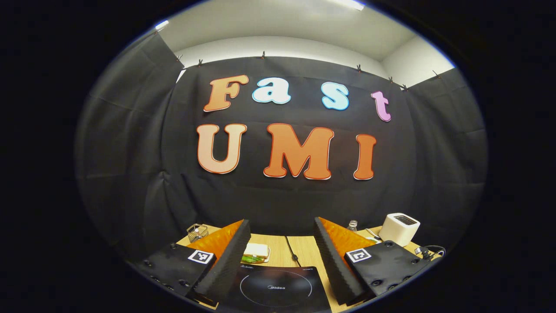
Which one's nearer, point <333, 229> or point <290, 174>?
point <333, 229>
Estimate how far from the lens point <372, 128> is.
70.7 cm, roughly.
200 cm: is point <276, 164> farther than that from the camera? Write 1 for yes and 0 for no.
0
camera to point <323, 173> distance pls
That's 71.3 cm.
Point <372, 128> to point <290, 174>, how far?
Roughly 61.3 cm.
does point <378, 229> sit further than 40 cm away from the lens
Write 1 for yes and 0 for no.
1
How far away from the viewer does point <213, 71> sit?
78.5 cm.
